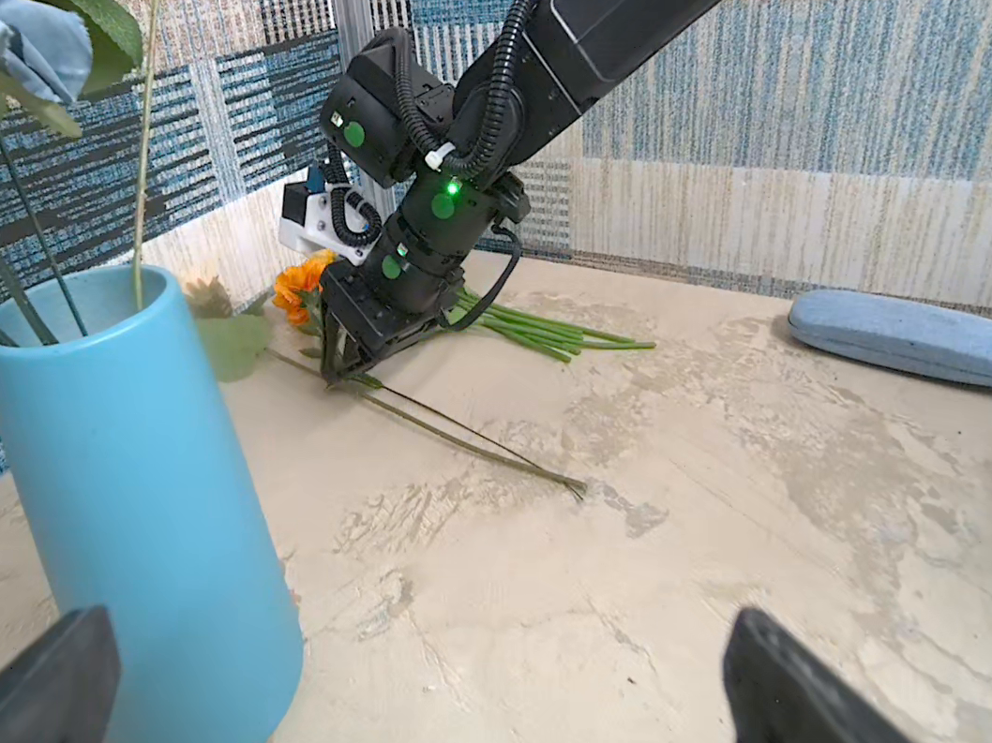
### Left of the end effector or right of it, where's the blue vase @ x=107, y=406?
Left.

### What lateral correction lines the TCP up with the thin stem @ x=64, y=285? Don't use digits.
Left by six inches.

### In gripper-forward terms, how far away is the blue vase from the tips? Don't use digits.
Five inches.

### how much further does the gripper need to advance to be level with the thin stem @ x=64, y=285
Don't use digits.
Seven inches.

